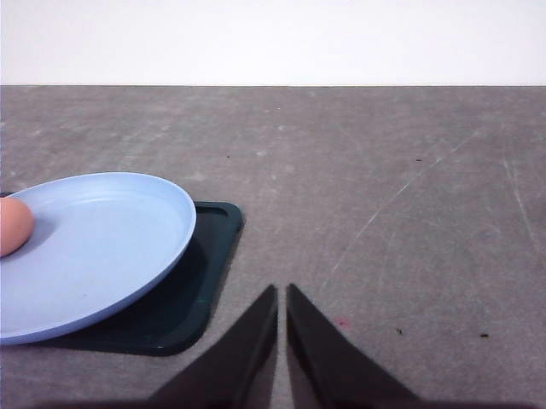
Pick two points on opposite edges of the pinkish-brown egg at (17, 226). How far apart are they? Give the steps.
Physical size: about 4.2 cm
Edges: (17, 199), (17, 248)
Size in the image = 248 - 199 = 49 px
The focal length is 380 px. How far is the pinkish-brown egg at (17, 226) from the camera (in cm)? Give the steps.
Distance from the camera = focal length * physical size / size in the image = 380 * 4.2 / 49 = 32.6 cm
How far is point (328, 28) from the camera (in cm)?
64.9
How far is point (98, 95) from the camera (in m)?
0.690
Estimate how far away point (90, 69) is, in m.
0.732
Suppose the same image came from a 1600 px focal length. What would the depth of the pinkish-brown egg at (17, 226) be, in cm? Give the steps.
Distance from the camera = focal length * physical size / size in the image = 1600 * 4.2 / 49 = 137.1 cm
